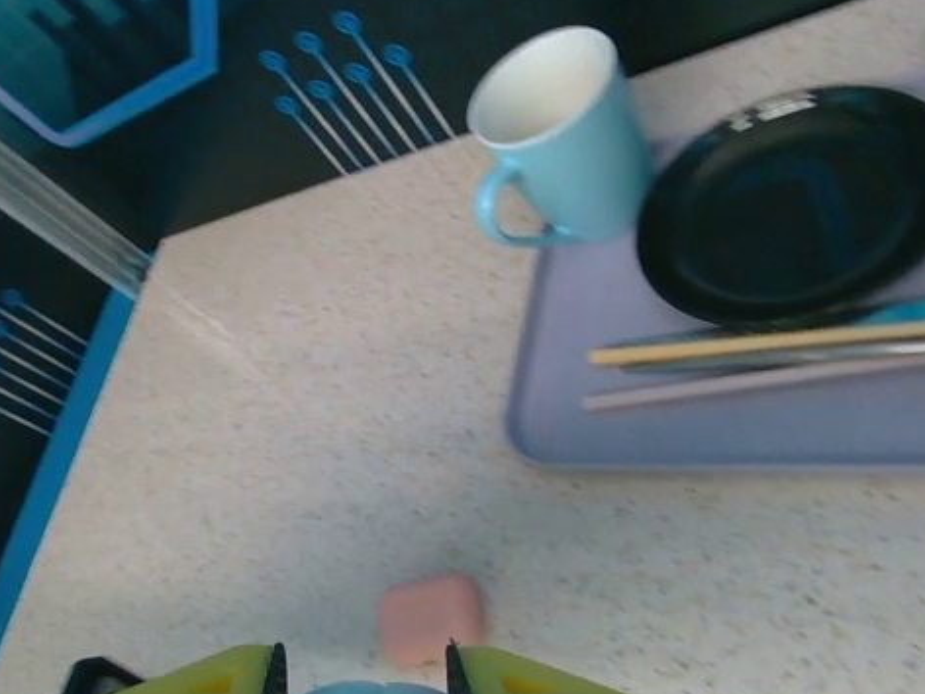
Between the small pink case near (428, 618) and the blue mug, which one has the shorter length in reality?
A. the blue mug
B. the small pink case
B
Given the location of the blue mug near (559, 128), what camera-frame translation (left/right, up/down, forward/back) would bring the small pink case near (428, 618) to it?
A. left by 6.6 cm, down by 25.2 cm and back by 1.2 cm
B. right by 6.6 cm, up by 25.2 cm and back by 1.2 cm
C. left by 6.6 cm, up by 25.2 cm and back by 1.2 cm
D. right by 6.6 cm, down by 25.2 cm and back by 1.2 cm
B
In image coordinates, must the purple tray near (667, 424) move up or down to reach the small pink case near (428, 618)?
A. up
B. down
B
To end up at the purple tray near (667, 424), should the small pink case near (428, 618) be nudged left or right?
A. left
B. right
B
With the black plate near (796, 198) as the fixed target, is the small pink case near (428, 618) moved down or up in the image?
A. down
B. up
B
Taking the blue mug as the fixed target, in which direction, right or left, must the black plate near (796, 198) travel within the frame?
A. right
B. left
B
